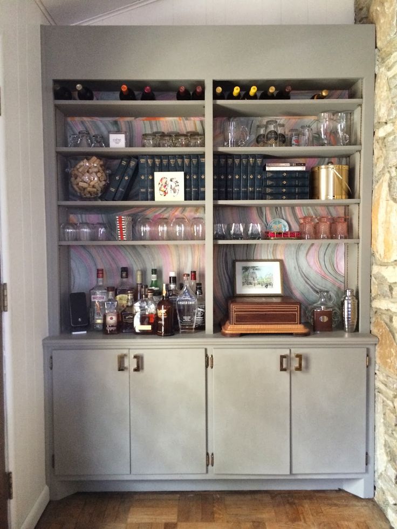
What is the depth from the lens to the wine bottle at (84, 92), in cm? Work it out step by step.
Edge pixels: (76, 92), (93, 92)
Physical span across the view ~ 9.6 cm
Span in pixels = 93 - 76 = 17 px
Focal length ~ 420 px
Depth = focal length * physical span / span in pixels = 420 * 9.6 / 17 = 237.2 cm
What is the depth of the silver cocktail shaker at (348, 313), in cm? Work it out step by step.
Edge pixels: (350, 288), (349, 332)
Physical span across the view ~ 25.8 cm
Span in pixels = sqrt((350 - 349)**2 + (332 - 288)**2) = 44 px
Depth = focal length * physical span / span in pixels = 420 * 25.8 / 44 = 246.3 cm
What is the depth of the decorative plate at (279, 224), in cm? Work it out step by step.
Edge pixels: (267, 225), (289, 226)
Physical span across the view ~ 14.1 cm
Span in pixels = sqrt((289 - 267)**2 + (226 - 225)**2) = 22 px
Depth = focal length * physical span / span in pixels = 420 * 14.1 / 22 = 269.2 cm
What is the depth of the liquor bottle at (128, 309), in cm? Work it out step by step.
Edge pixels: (128, 291), (127, 332)
Physical span across the view ~ 24.8 cm
Span in pixels = sqrt((128 - 127)**2 + (332 - 291)**2) = 41 px
Depth = focal length * physical span / span in pixels = 420 * 24.8 / 41 = 254.0 cm
